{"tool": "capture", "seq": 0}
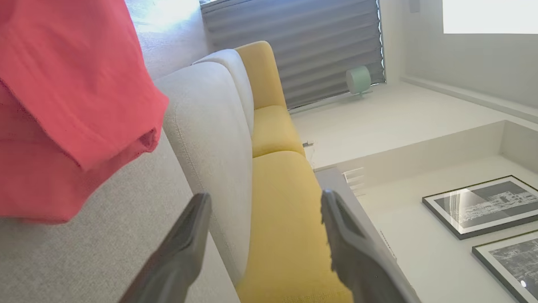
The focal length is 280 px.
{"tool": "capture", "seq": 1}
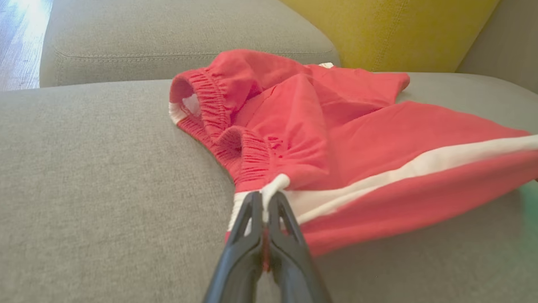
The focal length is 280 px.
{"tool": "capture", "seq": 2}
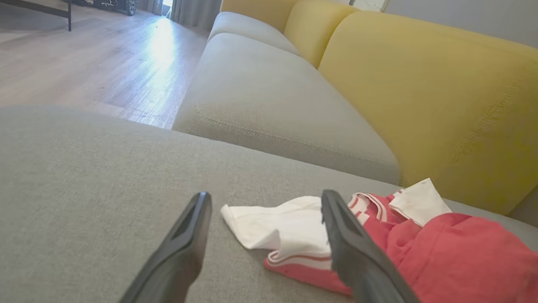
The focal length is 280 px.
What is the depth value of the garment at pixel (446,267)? The camera sees the garment at pixel (446,267) at a depth of 236 mm.
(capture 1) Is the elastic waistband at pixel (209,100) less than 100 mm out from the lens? no
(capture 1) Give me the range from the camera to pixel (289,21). The camera is separated from pixel (289,21) by 633 mm.
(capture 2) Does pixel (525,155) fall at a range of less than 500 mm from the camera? no
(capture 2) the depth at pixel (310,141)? The depth at pixel (310,141) is 630 mm.
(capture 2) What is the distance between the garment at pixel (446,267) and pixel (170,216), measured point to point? The garment at pixel (446,267) and pixel (170,216) are 251 mm apart.
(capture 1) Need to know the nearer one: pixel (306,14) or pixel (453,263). In the depth comparison of pixel (306,14) and pixel (453,263), the closer one is pixel (453,263).
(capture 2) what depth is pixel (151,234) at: The camera sees pixel (151,234) at a depth of 226 mm.
